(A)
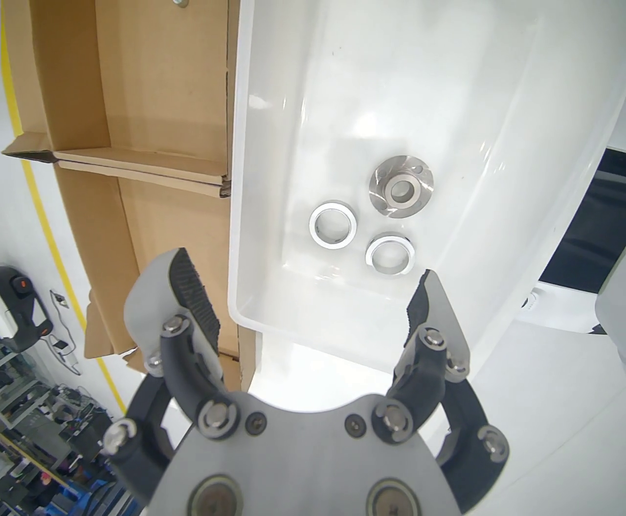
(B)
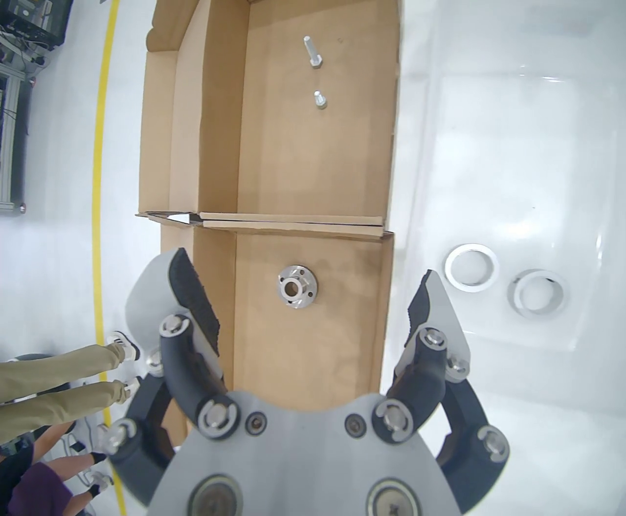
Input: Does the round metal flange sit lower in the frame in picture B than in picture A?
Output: yes
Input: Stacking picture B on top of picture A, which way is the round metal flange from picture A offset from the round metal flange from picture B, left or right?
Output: right
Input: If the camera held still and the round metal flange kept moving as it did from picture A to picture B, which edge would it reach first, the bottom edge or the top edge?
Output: the bottom edge
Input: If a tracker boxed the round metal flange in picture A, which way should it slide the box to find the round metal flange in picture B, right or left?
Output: left
